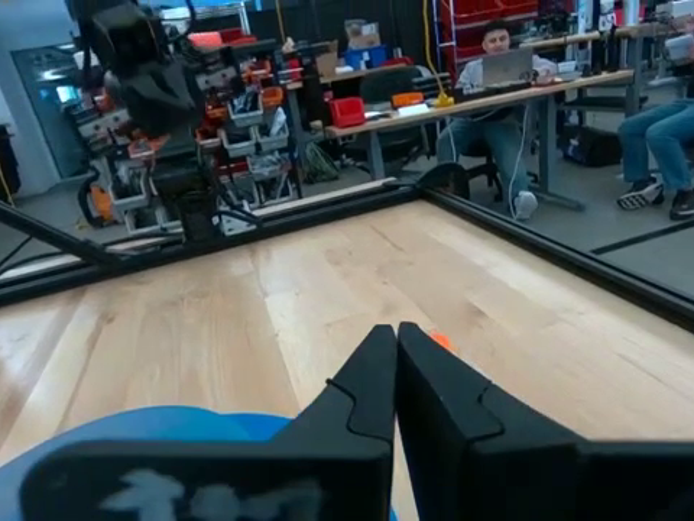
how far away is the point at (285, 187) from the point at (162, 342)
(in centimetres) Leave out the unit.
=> 183.0
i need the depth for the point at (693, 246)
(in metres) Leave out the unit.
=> 2.208
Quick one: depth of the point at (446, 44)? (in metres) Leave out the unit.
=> 3.477
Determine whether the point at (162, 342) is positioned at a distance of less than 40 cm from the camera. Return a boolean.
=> false
